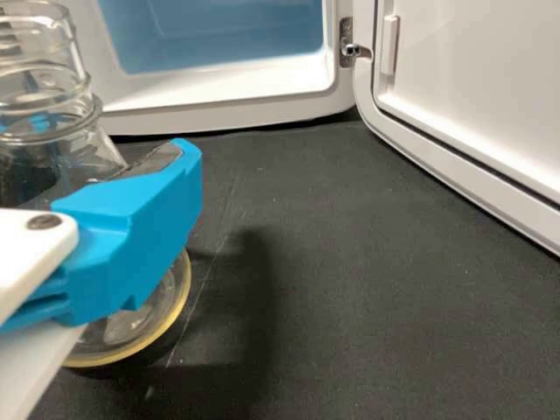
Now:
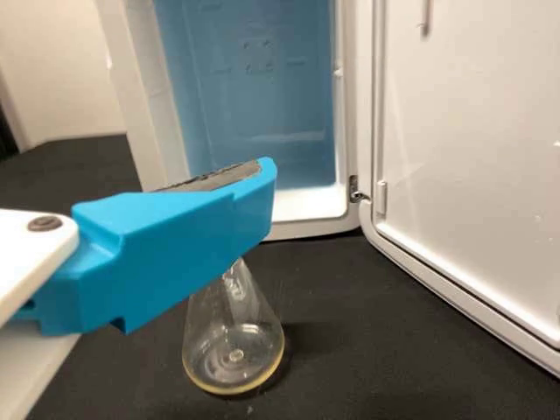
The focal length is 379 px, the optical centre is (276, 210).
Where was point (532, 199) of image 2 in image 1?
out of view
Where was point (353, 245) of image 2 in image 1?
[343, 133]
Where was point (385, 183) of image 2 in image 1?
[397, 18]
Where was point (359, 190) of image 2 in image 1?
[354, 42]
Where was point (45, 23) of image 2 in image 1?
out of view
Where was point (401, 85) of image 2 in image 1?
out of view
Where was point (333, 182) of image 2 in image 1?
[319, 47]
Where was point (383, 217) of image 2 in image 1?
[391, 81]
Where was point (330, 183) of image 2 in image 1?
[313, 49]
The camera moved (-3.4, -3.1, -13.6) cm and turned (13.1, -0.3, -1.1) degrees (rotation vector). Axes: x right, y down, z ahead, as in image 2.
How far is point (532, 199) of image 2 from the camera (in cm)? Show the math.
In image 1: out of view, so can't triangulate
Depth by eye ≈ 24.2 cm
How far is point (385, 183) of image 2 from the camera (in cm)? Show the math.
In image 1: (397, 18)
Lens distortion: small
Corrected for the turn = (397, 18) rotated by (-13.1, 0.3, 1.1) degrees = (392, 119)
Disparity in y = 119 - 183 = -64 px
Pixels from centre = 119 - 210 = -91 px
Depth = (focal length × move down - pixels from centre × move ahead) / disparity = (379 × (-3.1) - (-91) × (-13.6)) / (-64) = (-1174.9 - 1237.6) / (-64) = -2412.5 / (-64) = 37.7 cm
